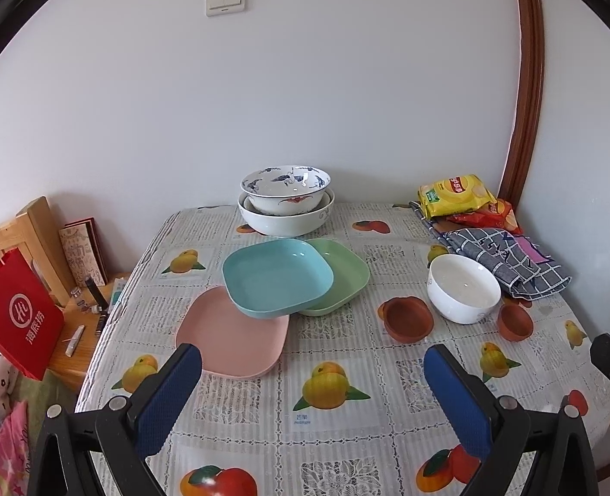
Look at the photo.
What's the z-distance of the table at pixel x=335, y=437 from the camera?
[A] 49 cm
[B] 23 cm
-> B
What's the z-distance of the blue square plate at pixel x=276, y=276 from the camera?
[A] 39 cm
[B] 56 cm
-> A
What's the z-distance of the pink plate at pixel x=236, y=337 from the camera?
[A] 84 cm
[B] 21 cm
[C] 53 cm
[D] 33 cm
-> D
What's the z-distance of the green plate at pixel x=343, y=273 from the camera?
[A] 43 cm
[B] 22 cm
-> A
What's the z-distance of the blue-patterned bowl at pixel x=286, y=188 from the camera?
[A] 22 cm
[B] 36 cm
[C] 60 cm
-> C
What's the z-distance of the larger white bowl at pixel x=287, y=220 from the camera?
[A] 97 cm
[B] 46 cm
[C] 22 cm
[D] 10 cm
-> B
